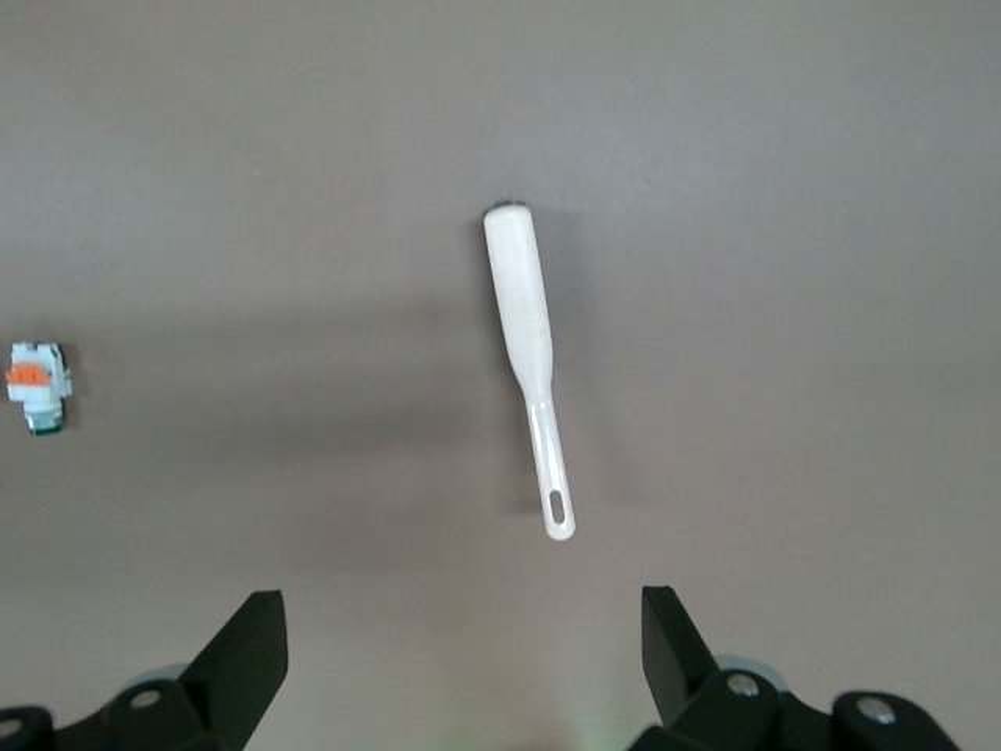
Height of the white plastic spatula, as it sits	3 inches
